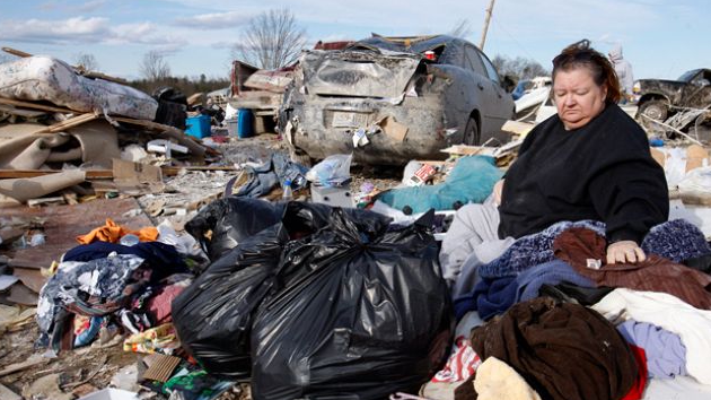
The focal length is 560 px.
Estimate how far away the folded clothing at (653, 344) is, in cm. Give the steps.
Endpoints: (633, 320), (671, 378)
True size ~ 21.6 cm
Size in the image = sqrt((671 - 633)**2 + (378 - 320)**2) = 69 px
Depth = focal length * true size / size in the image = 560 * 21.6 / 69 = 175.3 cm
